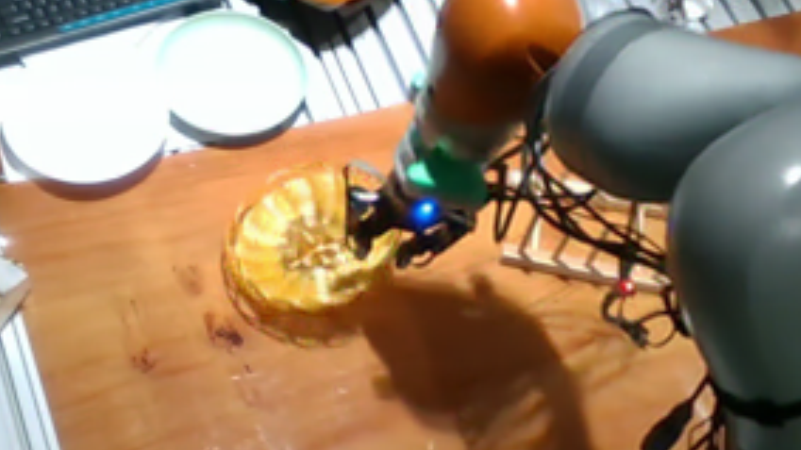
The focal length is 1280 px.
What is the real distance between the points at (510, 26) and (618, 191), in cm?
19.0
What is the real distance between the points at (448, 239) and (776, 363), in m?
0.616
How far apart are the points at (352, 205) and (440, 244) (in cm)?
11.6
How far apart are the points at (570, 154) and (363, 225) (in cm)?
44.2
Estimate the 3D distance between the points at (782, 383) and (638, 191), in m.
0.200
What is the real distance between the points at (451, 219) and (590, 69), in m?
0.430
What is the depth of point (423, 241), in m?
1.393
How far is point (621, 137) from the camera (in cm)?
92.8
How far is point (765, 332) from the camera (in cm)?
79.7
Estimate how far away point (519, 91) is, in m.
1.107
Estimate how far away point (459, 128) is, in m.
1.177
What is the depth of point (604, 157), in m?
0.944
